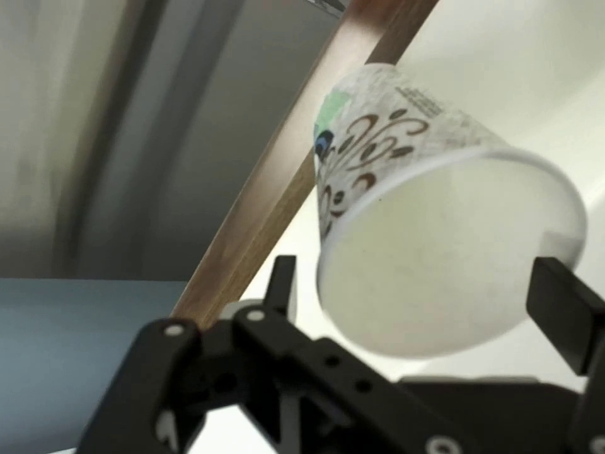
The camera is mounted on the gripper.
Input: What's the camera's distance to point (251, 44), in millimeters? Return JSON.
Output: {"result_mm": 423}
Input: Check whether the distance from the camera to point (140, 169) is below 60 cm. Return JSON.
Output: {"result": true}
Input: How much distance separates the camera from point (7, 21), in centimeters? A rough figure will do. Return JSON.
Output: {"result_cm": 34}
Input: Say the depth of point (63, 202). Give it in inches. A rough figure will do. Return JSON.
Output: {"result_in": 18}
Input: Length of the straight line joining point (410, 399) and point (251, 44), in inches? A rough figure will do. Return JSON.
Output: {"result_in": 16}
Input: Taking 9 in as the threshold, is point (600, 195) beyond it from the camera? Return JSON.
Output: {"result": true}
